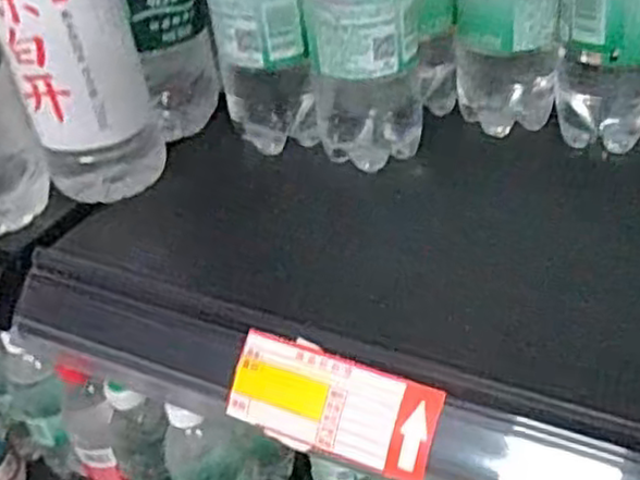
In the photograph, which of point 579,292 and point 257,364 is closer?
point 257,364

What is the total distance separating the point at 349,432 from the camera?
0.315m

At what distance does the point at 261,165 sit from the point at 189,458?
0.923ft

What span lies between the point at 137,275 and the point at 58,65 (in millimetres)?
131

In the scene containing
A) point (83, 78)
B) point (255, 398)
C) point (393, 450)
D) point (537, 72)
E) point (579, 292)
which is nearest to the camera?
point (393, 450)

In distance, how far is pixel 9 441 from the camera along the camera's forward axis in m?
0.750

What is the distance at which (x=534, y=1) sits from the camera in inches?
15.34

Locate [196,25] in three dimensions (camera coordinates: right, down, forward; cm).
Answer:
(-7.1, -12.6, 45.6)

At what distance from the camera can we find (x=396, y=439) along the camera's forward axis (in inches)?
12.00

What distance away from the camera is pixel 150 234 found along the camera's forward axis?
461 mm

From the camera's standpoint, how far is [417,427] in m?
0.302

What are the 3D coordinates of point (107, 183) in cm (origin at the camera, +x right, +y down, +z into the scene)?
(-12.0, -3.3, 45.7)

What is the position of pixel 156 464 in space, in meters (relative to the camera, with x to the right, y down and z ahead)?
(-0.133, 0.185, 0.659)

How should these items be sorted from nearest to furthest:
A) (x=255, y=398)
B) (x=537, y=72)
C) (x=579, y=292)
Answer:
(x=255, y=398) < (x=537, y=72) < (x=579, y=292)

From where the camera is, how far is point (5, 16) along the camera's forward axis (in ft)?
1.226

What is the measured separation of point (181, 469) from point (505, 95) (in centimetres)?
40.3

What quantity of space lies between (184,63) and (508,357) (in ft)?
0.975

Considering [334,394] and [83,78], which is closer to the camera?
[334,394]

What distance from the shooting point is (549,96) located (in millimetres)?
436

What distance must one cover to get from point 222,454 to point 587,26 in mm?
439

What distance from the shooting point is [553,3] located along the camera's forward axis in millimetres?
392

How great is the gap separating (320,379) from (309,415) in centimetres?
1.5

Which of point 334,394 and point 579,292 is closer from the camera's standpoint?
point 334,394
